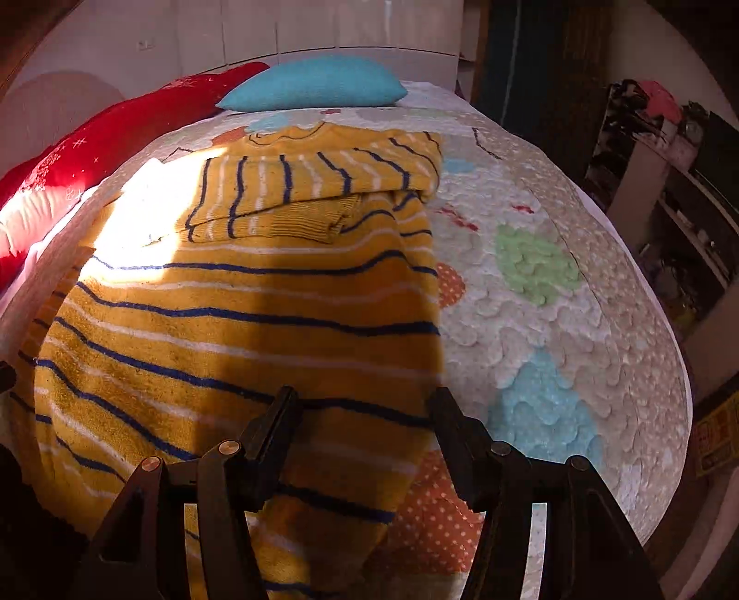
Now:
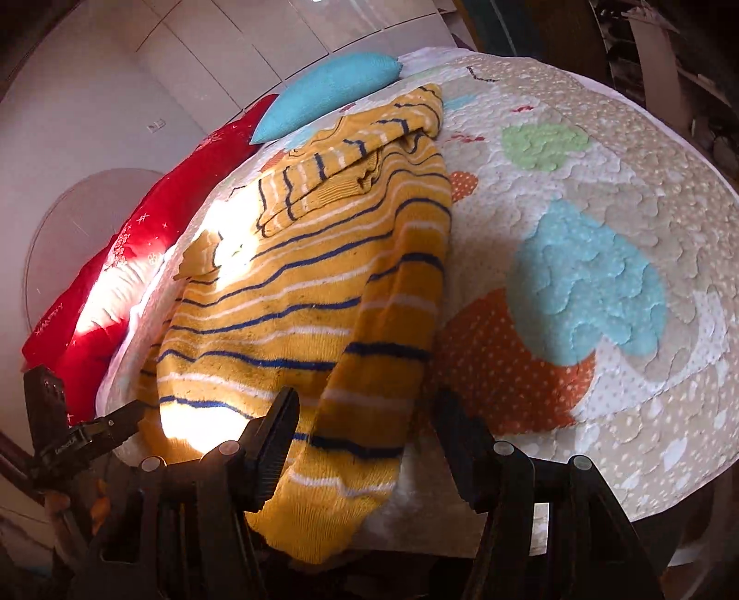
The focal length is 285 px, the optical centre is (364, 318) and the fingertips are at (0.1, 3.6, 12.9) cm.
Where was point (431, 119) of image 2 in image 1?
[434, 183]
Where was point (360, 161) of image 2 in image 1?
[337, 198]
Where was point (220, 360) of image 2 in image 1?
[113, 422]
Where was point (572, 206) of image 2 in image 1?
[552, 359]
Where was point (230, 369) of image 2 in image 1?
[126, 444]
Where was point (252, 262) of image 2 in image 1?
[167, 271]
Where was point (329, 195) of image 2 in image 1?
[286, 227]
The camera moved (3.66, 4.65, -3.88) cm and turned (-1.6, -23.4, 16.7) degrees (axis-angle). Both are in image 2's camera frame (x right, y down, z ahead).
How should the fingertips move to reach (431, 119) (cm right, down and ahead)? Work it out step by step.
Match in image 1: (434, 183)
Lens distortion: too large to triangulate
Depth: about 21.2 cm
Right of the camera: about 6.2 cm
Down from the camera: about -18.6 cm
From the fingertips = (right, down, depth) - fingertips = (6.2, -18.6, 21.2) - (0.1, 3.6, 12.9) = (6.1, -22.2, 8.3) cm
Is that point where the fingertips would close? no
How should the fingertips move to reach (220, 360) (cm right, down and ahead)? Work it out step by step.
Match in image 1: (113, 422)
Lens distortion: too large to triangulate
Depth: about 18.0 cm
Right of the camera: about -10.1 cm
Down from the camera: about 2.9 cm
From the fingertips = (right, down, depth) - fingertips = (-10.1, 2.9, 18.0) - (0.1, 3.6, 12.9) = (-10.2, -0.7, 5.1) cm
Is that point where the fingertips would close? no
